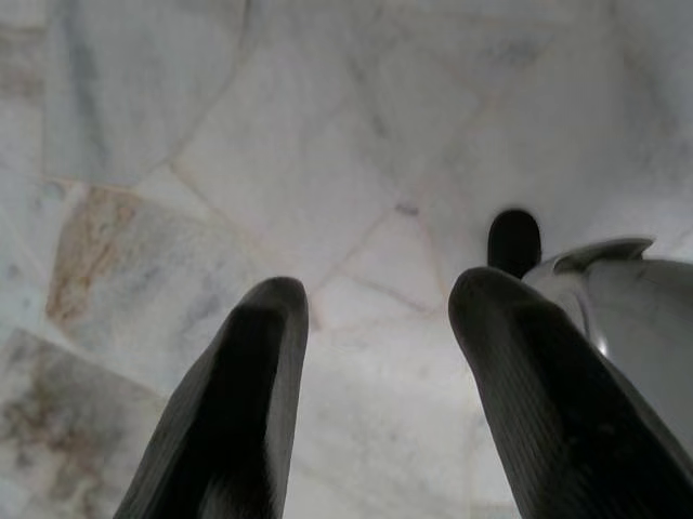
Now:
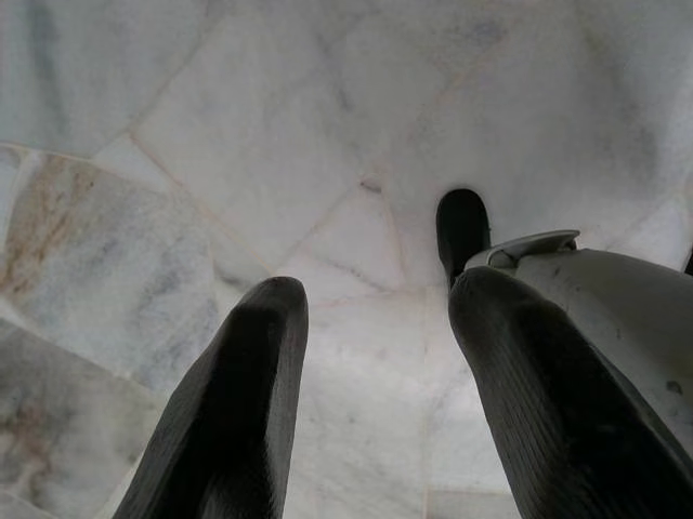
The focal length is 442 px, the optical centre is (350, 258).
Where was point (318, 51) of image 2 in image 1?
[352, 78]
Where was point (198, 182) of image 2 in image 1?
[237, 209]
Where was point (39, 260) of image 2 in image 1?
[85, 287]
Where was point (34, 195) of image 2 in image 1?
[78, 225]
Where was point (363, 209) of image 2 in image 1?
[400, 231]
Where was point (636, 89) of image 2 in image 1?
[675, 104]
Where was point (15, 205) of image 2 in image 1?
[62, 236]
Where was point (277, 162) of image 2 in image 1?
[314, 188]
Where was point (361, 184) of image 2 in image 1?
[397, 207]
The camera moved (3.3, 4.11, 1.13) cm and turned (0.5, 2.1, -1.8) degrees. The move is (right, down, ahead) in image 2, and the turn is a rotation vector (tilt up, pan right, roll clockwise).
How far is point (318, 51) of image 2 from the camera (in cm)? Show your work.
Same point in image 1: (352, 78)
Lens distortion: small
With the camera's turn undone = (352, 78) rotated by (-0.5, -2.1, 1.8) degrees = (341, 82)
Shift in y = 82 - 51 = 31 px
Pixels from centre = 82 - 258 = -176 px
Depth = (focal length * move down - pixels from centre * move ahead) / shift = (442 * 4.11 - (-176) * 1.13) / 31 = (1816.62 - (-198.88)) / 31 = 2015.5 / 31 = 65.0 cm
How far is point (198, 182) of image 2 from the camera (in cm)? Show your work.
Same point in image 1: (237, 209)
Lens distortion: small
With the camera's turn undone = (237, 209) rotated by (-0.5, -2.1, 1.8) degrees = (221, 209)
Shift in y = 209 - 182 = 27 px
Pixels from centre = 209 - 258 = -49 px
Depth = (focal length * move down - pixels from centre * move ahead) / shift = (442 * 4.11 - (-49) * 1.13) / 27 = (1816.62 - (-55.37)) / 27 = 1871.99 / 27 = 69.3 cm
